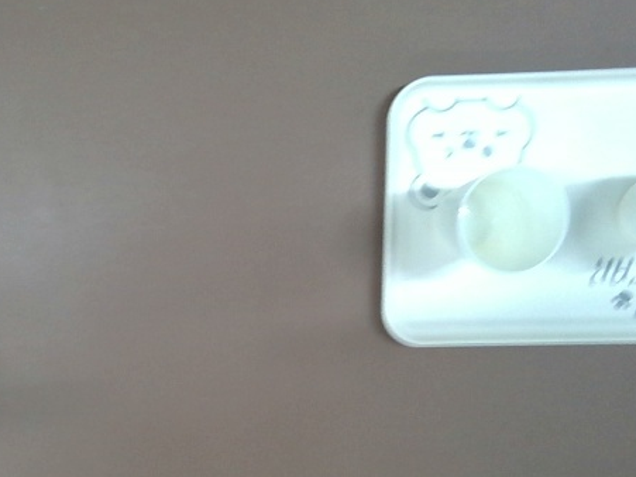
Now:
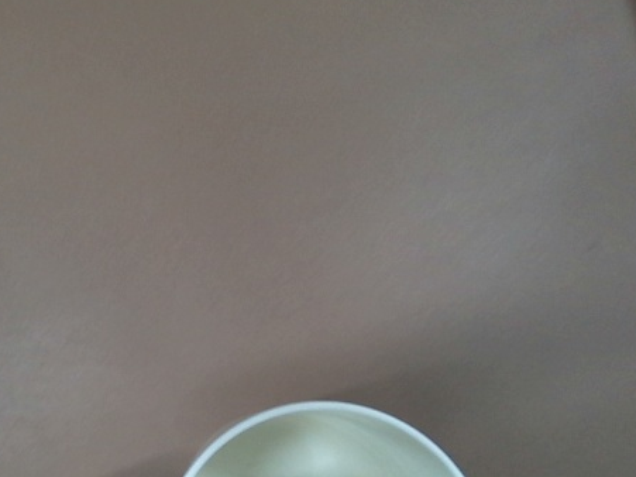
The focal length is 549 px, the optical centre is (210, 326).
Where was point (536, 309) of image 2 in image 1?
[265, 383]
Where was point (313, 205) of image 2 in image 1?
[155, 302]
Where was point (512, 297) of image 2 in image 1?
[254, 374]
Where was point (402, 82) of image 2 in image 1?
[223, 239]
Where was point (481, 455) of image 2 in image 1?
[216, 448]
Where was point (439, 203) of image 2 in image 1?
[226, 315]
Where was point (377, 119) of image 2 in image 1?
[202, 259]
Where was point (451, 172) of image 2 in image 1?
[238, 298]
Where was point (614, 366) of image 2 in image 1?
[299, 420]
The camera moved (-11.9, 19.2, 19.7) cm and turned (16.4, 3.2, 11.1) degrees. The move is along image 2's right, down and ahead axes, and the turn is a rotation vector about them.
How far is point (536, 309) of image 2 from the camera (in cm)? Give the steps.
In image 1: (265, 383)
Lens distortion: small
Corrected for the turn = (265, 383) rotated by (-16.4, -3.2, -11.1) degrees = (264, 540)
Disparity in x = 264 − 536 = -272 px
Pixels from centre = 264 − 210 = 54 px
Depth = (focal length × move right − pixels from centre × move ahead) / disparity = (549 × (-11.9) − 54 × 19.7) / (-272) = (-6533.1 − 1063.8) / (-272) = -7596.9 / (-272) = 27.9 cm
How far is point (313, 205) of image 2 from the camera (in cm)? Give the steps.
In image 1: (155, 302)
Lens distortion: small
Corrected for the turn = (155, 302) rotated by (-16.4, -3.2, -11.1) degrees = (133, 476)
Disparity in y = 476 − 205 = 271 px
Pixels from centre = 476 − 326 = 150 px
Depth = (focal length × move down − pixels from centre × move ahead) / disparity = (549 × 19.2 − 150 × 19.7) / 271 = (10540.8 − 2955) / 271 = 7585.8 / 271 = 28.0 cm
